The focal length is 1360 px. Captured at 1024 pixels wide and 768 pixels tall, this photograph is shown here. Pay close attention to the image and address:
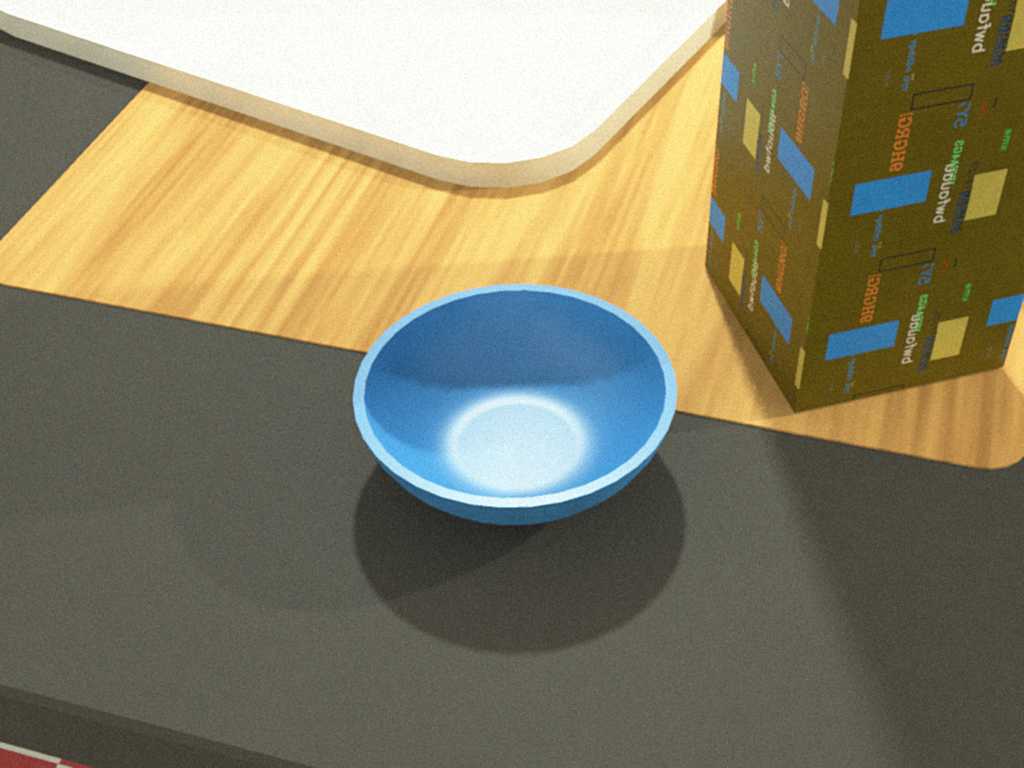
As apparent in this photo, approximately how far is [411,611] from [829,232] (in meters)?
0.15

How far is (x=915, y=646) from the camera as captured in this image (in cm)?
34.6

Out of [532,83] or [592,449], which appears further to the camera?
[532,83]

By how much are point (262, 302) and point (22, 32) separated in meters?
0.22

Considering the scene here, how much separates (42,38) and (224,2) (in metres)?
0.08

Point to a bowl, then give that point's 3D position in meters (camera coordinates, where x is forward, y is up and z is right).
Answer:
(515, 402), at (0.408, -0.006, 0.001)

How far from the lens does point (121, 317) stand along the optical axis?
450 mm

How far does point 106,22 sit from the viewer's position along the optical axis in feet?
1.93

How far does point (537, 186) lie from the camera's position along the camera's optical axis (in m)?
0.50

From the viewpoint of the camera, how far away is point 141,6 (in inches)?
23.55

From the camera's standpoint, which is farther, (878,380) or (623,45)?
(623,45)

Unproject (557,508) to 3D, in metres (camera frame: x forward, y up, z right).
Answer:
(0.350, -0.032, 0.012)

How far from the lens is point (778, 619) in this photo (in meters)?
0.35

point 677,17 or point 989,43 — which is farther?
point 677,17

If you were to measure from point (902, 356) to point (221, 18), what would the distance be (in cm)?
33.9

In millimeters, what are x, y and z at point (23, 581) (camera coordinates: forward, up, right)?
(370, -54, -132)

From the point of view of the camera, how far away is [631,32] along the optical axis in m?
0.57

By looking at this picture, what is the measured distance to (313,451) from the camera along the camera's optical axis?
1.319 ft
